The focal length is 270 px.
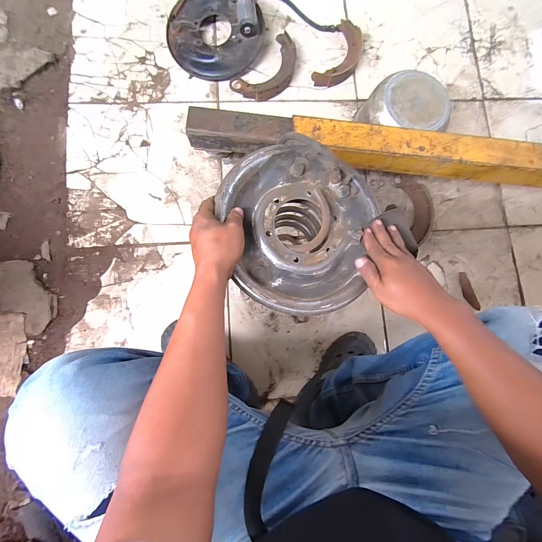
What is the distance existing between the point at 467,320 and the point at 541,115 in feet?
3.075

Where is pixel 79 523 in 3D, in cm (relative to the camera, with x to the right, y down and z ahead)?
(-16.3, 21.4, 23.1)

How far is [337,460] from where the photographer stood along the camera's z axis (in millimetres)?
341

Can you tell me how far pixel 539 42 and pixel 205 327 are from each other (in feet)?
4.285

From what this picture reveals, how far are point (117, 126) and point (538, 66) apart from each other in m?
1.276

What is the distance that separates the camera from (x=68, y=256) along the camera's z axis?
2.231ft

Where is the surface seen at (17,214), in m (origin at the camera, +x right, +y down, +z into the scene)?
(-0.639, -0.141, 0.683)

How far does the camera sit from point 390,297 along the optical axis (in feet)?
1.190

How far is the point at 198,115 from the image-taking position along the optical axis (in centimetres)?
56.5

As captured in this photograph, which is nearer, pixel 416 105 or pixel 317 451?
pixel 317 451

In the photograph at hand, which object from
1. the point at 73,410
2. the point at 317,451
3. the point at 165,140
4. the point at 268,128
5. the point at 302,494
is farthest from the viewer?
the point at 165,140

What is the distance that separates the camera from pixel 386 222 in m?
0.449

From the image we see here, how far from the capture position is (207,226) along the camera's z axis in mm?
353

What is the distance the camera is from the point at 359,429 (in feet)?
1.217

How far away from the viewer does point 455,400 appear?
34.6cm

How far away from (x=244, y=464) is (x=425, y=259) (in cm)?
68.5

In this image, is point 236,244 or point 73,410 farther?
point 236,244

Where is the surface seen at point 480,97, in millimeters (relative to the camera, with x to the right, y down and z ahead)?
(630, -521, 814)

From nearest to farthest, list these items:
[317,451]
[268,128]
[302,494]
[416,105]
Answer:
[302,494] < [317,451] < [268,128] < [416,105]

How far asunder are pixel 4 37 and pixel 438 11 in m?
1.225

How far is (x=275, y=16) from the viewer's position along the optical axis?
2.619ft

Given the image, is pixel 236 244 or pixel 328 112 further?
pixel 328 112

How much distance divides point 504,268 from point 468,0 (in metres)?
0.841
